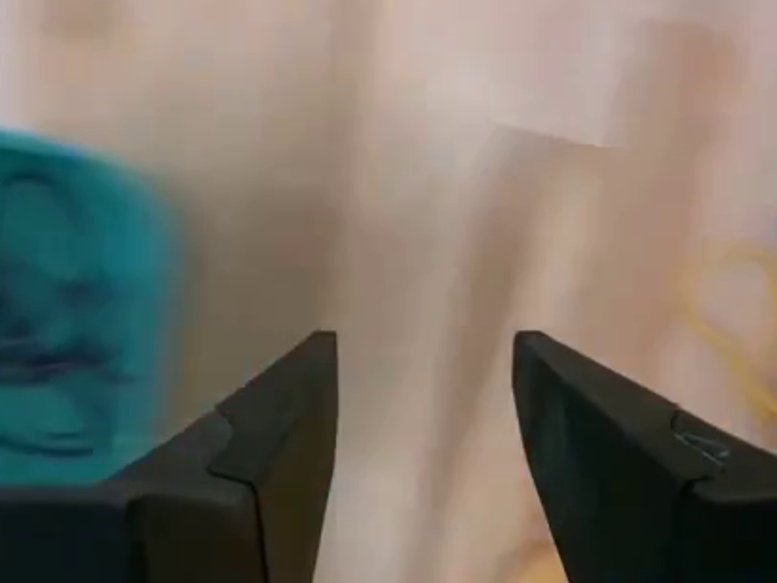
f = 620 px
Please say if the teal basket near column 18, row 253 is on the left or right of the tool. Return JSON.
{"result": "left"}

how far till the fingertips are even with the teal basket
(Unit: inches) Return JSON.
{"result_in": 4.5}

